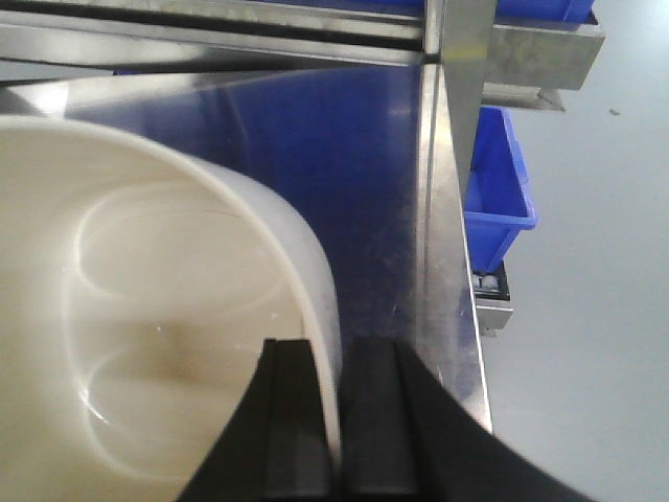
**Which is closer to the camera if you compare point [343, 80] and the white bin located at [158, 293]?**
The nearer one is the white bin located at [158, 293].

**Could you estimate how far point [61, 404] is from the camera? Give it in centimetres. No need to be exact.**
That's 17 centimetres.

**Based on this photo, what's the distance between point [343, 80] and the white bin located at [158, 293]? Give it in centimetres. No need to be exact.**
I get 41 centimetres.

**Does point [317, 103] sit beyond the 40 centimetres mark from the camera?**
Yes

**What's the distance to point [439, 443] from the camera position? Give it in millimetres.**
That's 73 millimetres.

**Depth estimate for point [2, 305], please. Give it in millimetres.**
Approximately 156 millimetres.

